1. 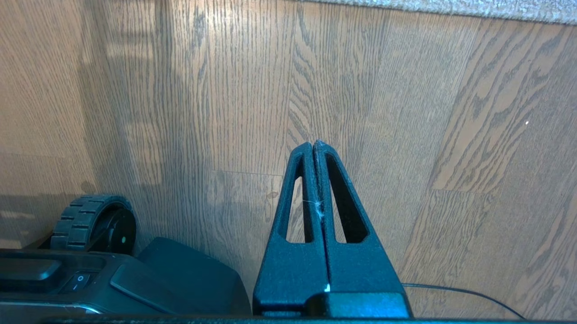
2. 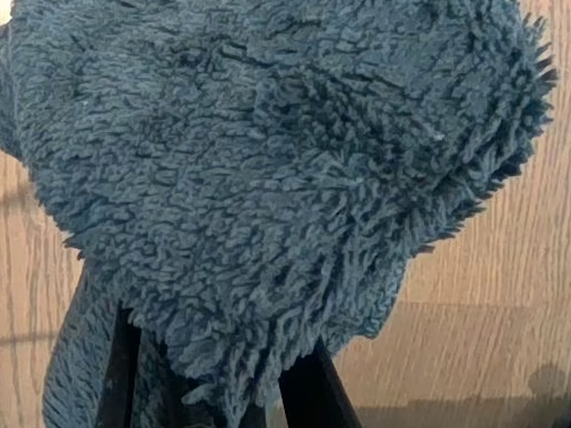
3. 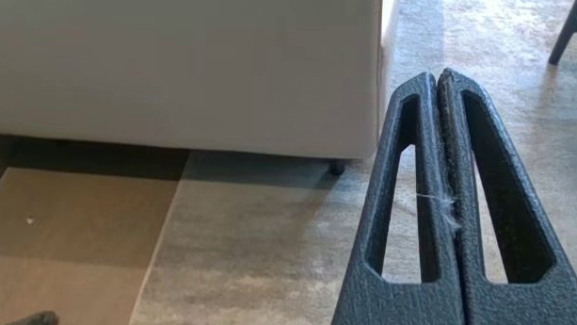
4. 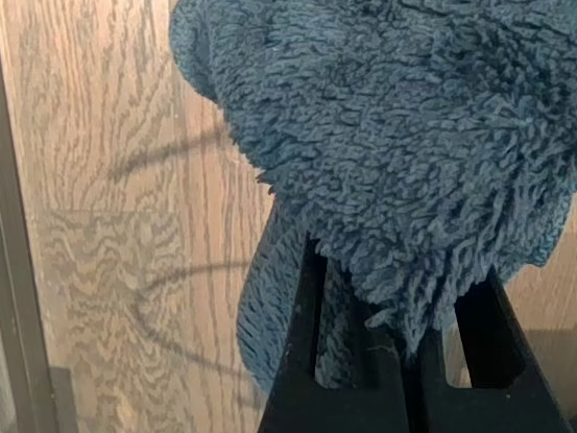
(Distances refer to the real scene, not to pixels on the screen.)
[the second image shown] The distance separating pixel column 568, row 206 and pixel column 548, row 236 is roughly two centimetres.
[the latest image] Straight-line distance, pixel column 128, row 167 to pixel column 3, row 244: ten centimetres.
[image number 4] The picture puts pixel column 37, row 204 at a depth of fifty-one centimetres.
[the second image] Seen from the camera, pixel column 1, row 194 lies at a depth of forty-six centimetres.
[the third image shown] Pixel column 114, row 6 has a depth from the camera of ninety-eight centimetres.
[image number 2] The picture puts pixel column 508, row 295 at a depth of fifty-five centimetres.
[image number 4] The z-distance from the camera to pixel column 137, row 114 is forty-eight centimetres.
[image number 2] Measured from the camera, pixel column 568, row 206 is fifty-three centimetres away.
